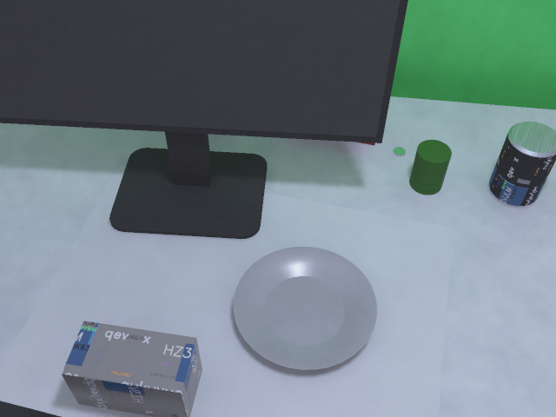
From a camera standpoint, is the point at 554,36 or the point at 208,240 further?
the point at 554,36

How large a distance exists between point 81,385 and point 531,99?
0.925 meters

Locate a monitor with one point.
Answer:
(200, 90)

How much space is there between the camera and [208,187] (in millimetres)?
925

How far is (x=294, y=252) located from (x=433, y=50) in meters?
0.494

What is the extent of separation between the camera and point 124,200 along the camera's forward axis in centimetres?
90.6

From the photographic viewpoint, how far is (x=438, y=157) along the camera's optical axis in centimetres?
88.8

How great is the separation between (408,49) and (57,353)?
0.765 m

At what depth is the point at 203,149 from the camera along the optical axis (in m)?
0.868

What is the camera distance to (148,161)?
0.961 metres

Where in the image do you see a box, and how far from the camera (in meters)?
(134, 370), 0.653 meters

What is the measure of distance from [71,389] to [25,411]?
0.827 m

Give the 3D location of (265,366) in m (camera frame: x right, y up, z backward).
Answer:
(-0.015, -0.192, -0.743)

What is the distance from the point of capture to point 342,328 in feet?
2.531

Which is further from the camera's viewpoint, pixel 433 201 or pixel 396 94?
pixel 396 94

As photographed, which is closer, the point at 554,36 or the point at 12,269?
the point at 12,269

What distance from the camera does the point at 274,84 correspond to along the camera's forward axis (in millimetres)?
761

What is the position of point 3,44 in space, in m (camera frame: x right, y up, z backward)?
(-0.335, 0.200, -0.745)

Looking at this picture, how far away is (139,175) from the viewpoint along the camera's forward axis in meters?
0.941
